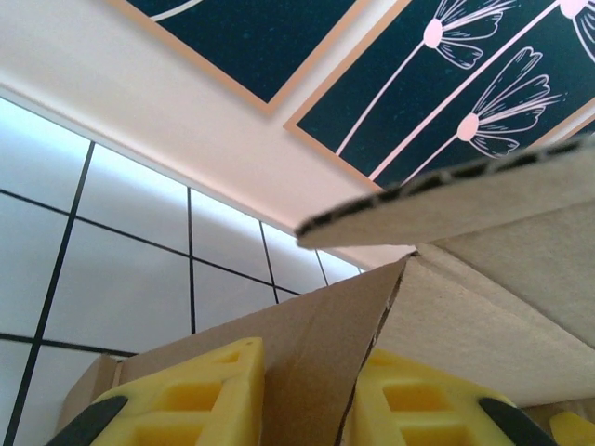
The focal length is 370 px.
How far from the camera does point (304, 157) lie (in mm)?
454

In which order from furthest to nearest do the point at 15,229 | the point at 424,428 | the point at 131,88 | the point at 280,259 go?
the point at 280,259 > the point at 131,88 > the point at 15,229 > the point at 424,428

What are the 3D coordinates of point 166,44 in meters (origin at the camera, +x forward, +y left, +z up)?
(0.329, 0.116, 0.163)

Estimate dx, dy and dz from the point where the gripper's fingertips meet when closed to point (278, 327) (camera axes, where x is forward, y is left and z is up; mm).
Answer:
(7, 6, 6)

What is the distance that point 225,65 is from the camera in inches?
13.97

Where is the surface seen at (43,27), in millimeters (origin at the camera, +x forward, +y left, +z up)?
(299, 207, 162)

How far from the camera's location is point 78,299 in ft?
0.76

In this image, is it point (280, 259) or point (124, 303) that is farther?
point (280, 259)

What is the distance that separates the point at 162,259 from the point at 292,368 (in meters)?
0.24

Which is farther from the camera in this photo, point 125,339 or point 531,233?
point 125,339

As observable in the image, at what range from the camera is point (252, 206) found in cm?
48.2

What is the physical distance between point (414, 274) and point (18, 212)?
0.26 metres

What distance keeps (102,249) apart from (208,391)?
0.23 meters

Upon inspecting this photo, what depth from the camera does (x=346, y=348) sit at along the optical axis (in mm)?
76

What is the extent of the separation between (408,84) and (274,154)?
0.17 metres

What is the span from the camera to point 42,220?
250 millimetres

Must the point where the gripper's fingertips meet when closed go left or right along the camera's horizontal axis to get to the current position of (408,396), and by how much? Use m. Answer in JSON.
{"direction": "right", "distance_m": 0.021}

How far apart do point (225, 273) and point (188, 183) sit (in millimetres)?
116

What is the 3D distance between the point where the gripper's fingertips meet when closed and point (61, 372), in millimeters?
175

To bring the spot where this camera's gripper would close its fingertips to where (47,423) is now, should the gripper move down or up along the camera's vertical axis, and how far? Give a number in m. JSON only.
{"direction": "down", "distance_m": 0.065}

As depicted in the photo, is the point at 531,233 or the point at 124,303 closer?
the point at 531,233

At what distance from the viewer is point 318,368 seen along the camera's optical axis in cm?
7.8

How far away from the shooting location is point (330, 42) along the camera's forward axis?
0.36 m

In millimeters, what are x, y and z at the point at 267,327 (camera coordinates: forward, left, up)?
(104, 8, -29)

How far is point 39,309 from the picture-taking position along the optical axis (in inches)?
8.38

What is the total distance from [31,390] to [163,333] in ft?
0.28

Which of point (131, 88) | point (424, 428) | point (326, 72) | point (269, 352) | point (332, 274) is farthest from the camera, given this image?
point (332, 274)
